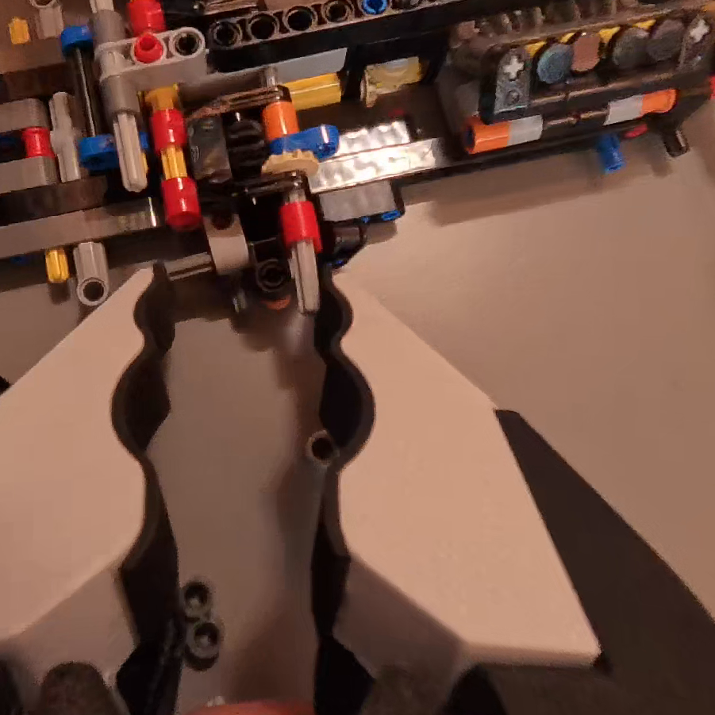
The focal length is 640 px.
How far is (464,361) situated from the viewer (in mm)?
158

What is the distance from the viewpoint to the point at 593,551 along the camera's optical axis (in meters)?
0.079

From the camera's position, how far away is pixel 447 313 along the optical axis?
0.160 m

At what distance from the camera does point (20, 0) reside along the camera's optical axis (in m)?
0.159

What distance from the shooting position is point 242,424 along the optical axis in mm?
147

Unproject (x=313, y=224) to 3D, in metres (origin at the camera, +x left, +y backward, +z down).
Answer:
(0.011, -0.135, -0.029)

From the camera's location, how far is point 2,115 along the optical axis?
5.53 inches

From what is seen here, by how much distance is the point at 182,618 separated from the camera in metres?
0.134

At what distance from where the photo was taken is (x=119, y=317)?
107mm

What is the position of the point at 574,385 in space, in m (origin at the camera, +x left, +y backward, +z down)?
(-0.048, -0.161, 0.006)

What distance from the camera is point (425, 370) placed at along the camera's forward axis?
0.105 m
